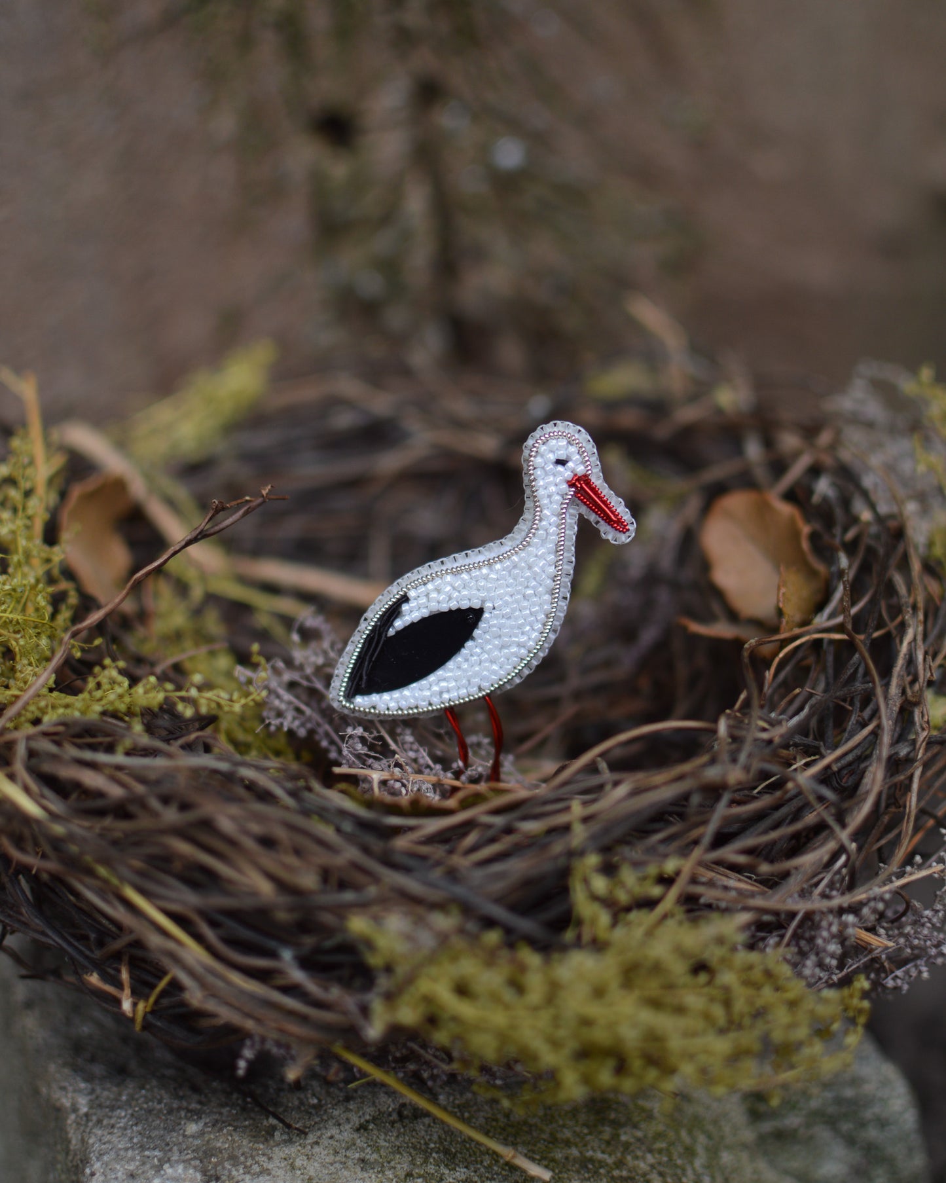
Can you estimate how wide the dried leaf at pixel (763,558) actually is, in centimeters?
2.2 cm
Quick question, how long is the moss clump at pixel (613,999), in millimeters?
69 mm
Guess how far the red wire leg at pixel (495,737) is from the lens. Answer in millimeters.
226 mm
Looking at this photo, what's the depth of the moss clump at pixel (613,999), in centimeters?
17.1 cm
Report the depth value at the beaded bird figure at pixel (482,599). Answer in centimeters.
22.2 cm
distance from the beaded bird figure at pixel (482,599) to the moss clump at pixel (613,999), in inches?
3.0 in
